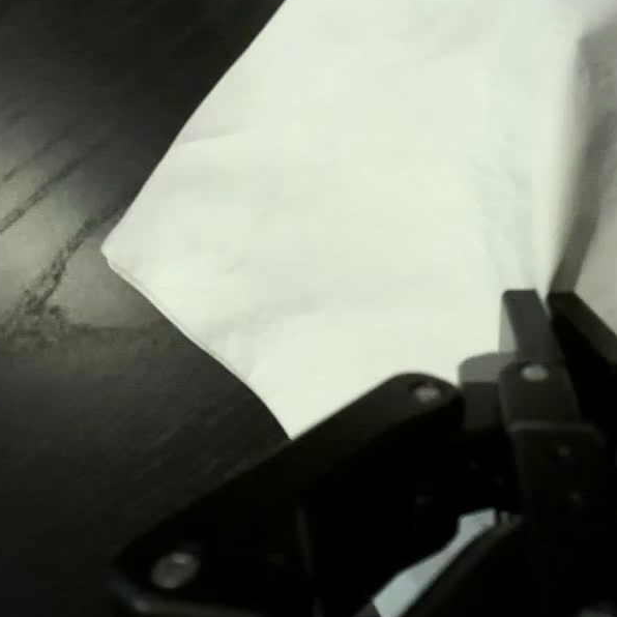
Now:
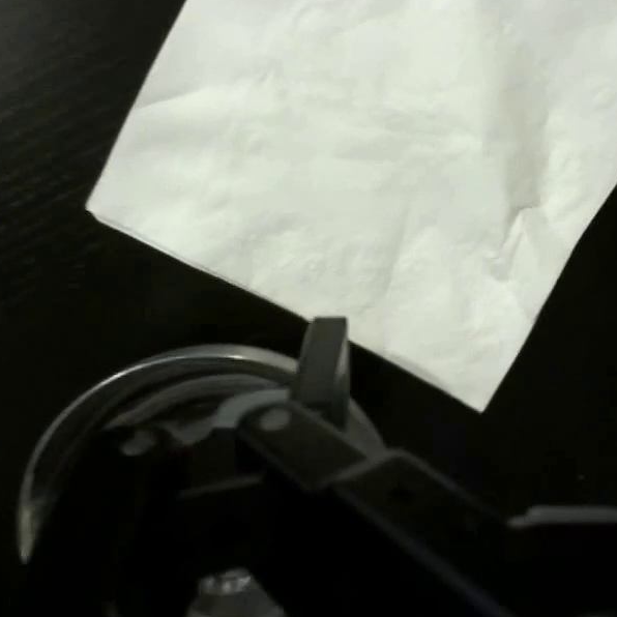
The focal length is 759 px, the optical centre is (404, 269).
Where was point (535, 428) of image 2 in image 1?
out of view
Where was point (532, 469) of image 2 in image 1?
out of view
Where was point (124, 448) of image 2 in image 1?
on the gripper
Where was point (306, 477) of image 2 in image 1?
on the gripper
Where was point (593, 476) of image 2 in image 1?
out of view
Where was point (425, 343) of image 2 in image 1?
out of view
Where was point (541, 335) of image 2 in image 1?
out of view
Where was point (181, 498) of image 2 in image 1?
on the gripper
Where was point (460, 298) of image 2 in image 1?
out of view
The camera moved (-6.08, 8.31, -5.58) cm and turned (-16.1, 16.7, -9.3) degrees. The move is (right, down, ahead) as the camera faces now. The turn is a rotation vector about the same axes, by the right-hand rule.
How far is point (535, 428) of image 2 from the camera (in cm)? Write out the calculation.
In image 1: out of view, so can't triangulate
Depth ≈ 30.9 cm
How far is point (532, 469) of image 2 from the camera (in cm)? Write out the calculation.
In image 1: out of view, so can't triangulate
Depth ≈ 31.3 cm
